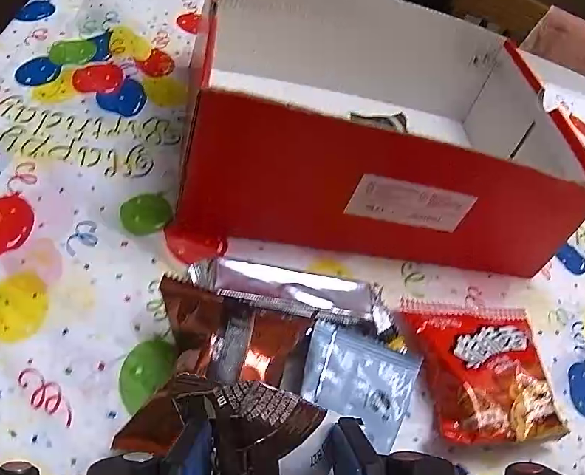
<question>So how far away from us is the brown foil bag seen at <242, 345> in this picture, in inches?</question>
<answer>9.7 in</answer>
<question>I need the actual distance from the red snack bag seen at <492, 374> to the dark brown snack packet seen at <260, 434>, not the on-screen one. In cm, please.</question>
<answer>21.4 cm</answer>
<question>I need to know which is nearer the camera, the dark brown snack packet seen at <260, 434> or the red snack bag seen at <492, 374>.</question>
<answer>The dark brown snack packet</answer>
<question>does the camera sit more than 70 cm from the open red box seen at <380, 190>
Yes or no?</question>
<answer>No</answer>
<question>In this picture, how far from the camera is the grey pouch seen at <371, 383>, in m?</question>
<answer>0.275 m</answer>
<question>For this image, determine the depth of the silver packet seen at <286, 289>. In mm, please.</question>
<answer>316 mm</answer>
